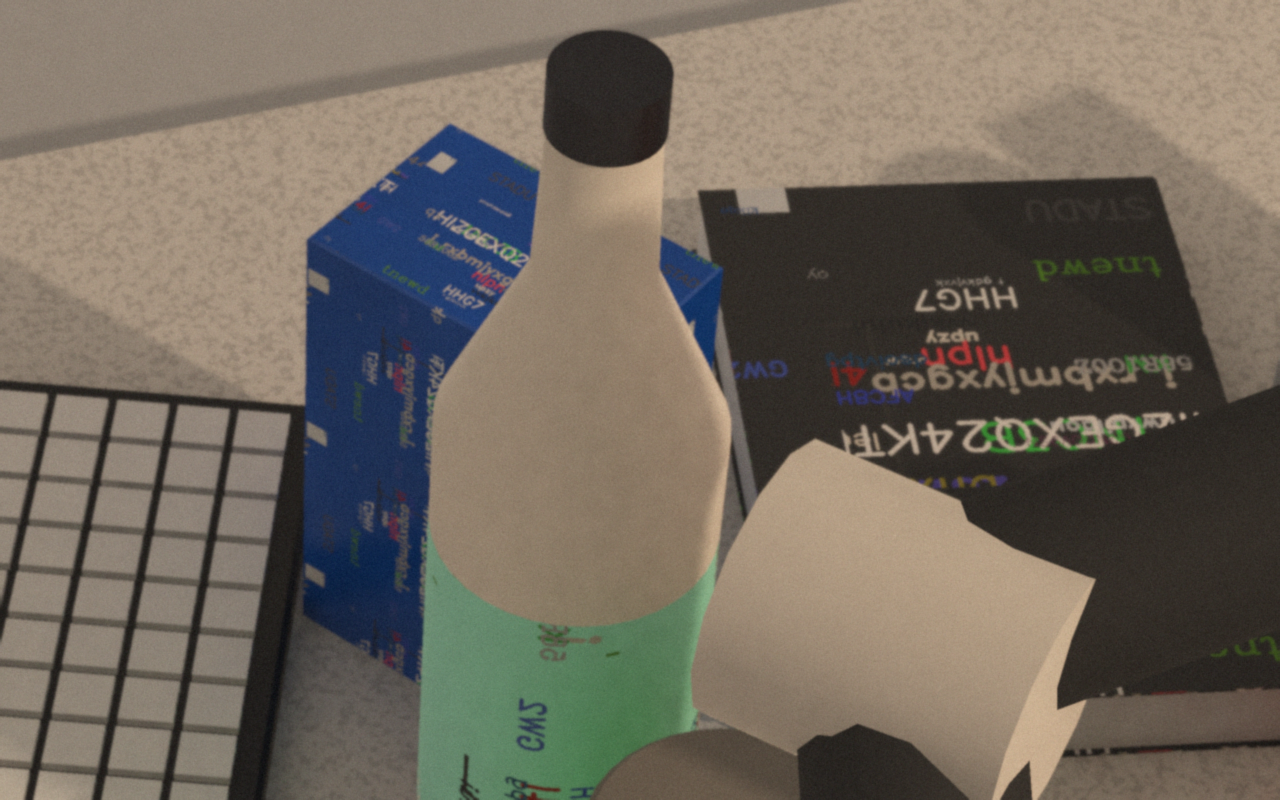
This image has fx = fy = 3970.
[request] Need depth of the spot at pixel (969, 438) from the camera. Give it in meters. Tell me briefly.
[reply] It's 1.24m away.
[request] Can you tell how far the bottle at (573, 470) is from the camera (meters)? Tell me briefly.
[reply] Somewhere near 0.97m.
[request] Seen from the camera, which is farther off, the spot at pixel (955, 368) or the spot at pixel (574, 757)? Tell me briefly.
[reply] the spot at pixel (955, 368)
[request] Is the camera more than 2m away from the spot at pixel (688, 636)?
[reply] no
